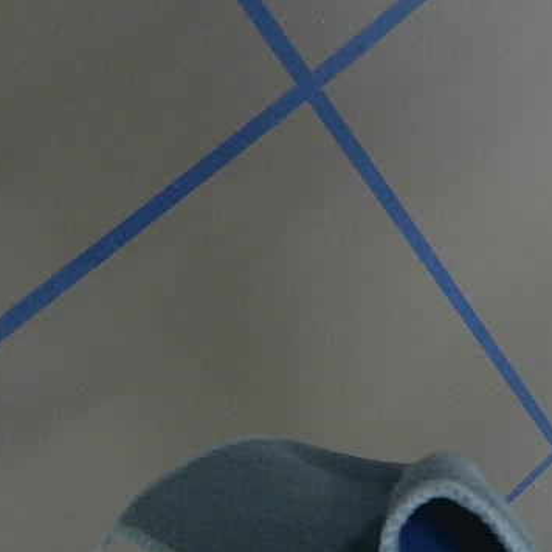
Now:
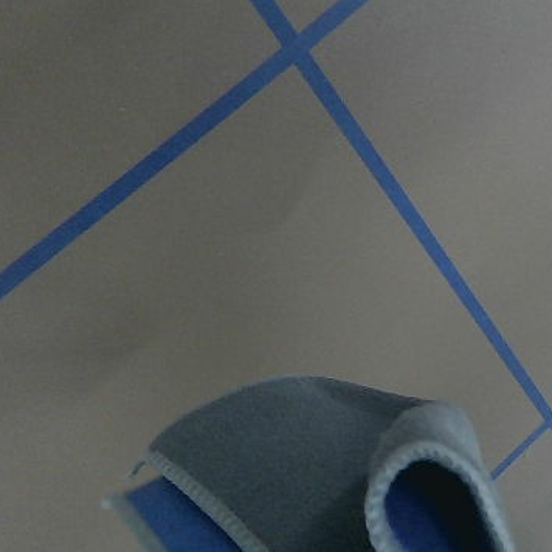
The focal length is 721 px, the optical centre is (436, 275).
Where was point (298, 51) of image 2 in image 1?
[311, 89]
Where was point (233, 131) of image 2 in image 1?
[246, 165]
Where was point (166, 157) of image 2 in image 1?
[181, 191]
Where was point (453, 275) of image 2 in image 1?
[463, 306]
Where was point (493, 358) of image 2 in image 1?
[503, 389]
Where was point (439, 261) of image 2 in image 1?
[449, 292]
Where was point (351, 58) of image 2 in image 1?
[363, 94]
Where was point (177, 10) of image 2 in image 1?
[194, 49]
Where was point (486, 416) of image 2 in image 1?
[495, 446]
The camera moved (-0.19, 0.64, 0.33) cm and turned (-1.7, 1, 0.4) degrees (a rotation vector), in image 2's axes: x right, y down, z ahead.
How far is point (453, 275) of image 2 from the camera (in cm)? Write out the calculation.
Same point in image 1: (463, 306)
Lens distortion: small
With the camera's turn undone = (463, 306) rotated by (1.7, -1, -0.4) degrees = (451, 284)
Parallax in y = 284 − 275 = 9 px, too small to triangulate
Estimated depth ≈ 49.7 cm
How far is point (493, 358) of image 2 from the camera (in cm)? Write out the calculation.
Same point in image 1: (503, 389)
Lens distortion: small
With the camera's turn undone = (503, 389) rotated by (1.7, -1, -0.4) degrees = (491, 367)
Parallax in y = 367 − 358 = 9 px, too small to triangulate
Estimated depth ≈ 55.6 cm
